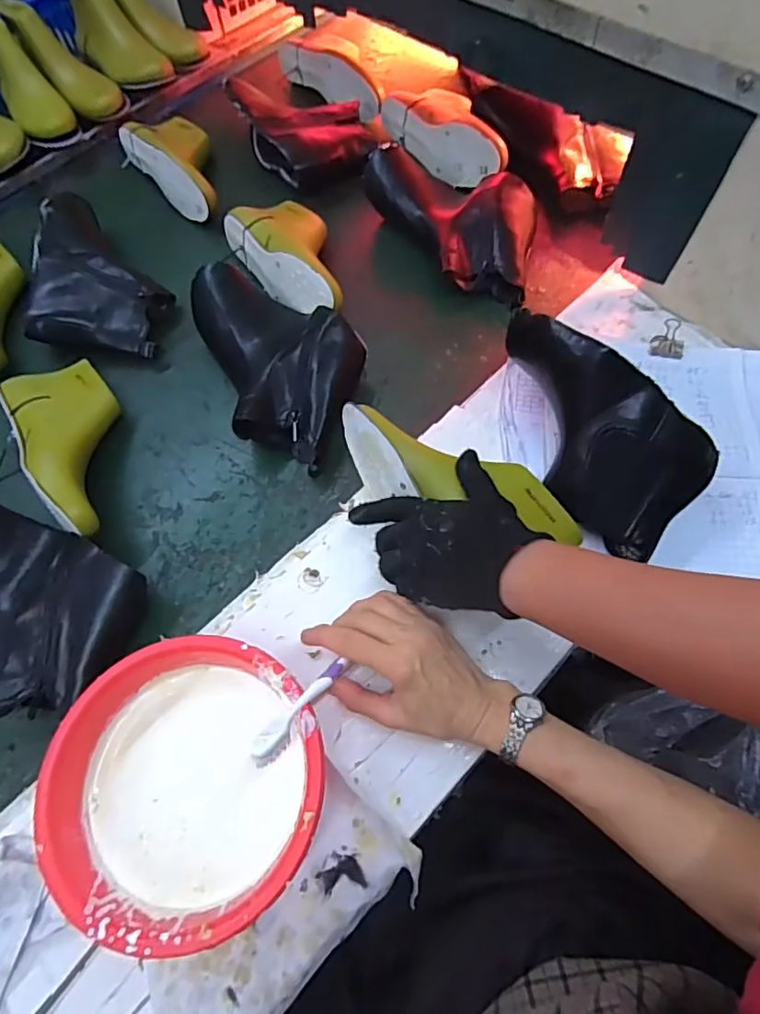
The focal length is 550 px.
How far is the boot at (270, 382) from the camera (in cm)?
62.3
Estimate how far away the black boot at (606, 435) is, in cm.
49.3
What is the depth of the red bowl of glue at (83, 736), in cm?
40.8
